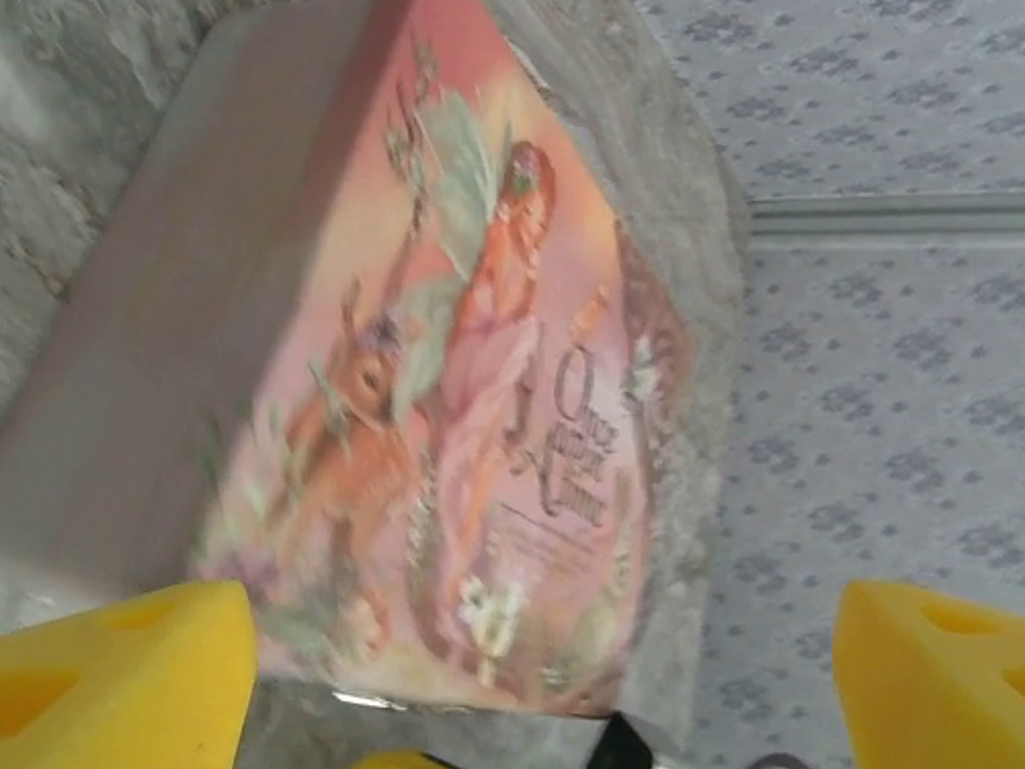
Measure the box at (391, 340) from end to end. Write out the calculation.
Actual span ≈ 17.5 cm
Endpoints: (262, 665), (508, 46)
Apparent span = √((508 − 262)² + (665 − 46)²) = 666 px
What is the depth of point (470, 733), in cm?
39.4
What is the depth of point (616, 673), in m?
0.330
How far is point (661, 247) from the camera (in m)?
0.593
